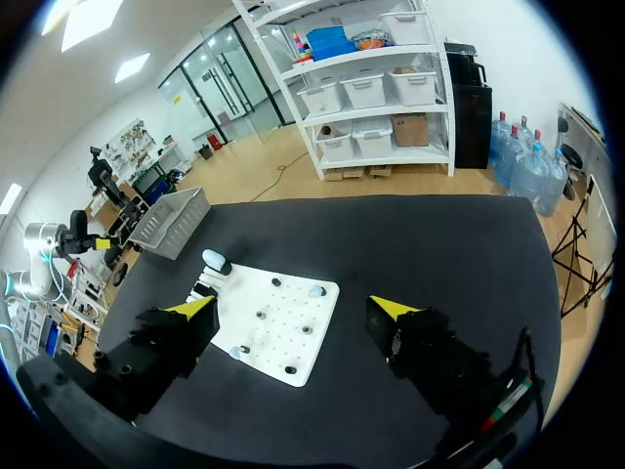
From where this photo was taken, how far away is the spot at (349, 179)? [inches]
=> ~66.6 in
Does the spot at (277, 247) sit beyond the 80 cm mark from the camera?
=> no
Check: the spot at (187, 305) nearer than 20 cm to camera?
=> yes
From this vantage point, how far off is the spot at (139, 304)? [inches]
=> ~17.3 in
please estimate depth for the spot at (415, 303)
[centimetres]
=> ~22.8 cm
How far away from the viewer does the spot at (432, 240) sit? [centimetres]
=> ~27.4 cm
